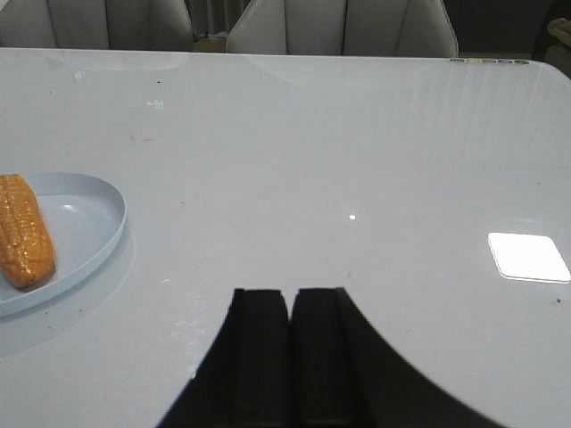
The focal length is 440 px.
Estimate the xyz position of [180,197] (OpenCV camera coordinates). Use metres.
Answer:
(-0.103, -0.006, 0.443)

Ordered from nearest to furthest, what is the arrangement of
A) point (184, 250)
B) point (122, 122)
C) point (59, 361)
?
1. point (59, 361)
2. point (184, 250)
3. point (122, 122)

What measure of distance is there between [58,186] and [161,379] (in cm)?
26.2

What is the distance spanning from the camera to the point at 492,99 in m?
0.661

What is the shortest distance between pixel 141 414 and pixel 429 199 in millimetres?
317

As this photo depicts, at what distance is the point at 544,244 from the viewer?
1.245 ft

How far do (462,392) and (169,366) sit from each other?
18.1cm

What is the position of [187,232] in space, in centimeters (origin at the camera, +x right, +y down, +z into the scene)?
(-8.5, 2.6, 39.5)

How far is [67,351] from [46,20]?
1.095m

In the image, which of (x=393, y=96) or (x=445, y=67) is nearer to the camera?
(x=393, y=96)

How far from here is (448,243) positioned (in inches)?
14.95

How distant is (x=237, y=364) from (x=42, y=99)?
0.708 meters

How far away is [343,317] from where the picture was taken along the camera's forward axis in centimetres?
9.5

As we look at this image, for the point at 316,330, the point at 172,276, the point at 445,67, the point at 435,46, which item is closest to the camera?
the point at 316,330

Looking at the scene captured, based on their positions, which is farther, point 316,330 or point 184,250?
point 184,250

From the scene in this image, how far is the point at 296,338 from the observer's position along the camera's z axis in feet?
0.301

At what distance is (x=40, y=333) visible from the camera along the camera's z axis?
30.4 centimetres

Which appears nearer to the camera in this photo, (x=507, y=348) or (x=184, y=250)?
(x=507, y=348)

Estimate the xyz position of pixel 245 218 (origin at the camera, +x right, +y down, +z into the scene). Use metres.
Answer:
(-0.035, 0.013, 0.411)

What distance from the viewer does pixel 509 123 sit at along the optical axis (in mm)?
590

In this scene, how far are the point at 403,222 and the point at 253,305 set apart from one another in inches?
12.83

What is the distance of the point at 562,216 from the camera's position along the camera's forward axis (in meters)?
0.413

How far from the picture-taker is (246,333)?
9.0cm
